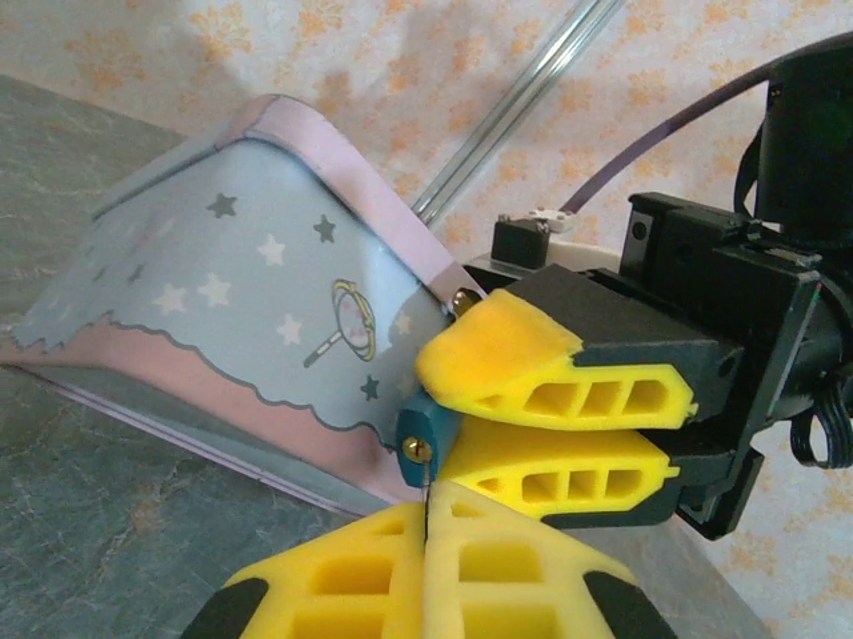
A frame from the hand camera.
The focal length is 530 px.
required jaw opening for the tiny teal padlock = 1.4 centimeters.
the pale blue-and-pink tin depth value = 11.2 centimeters.
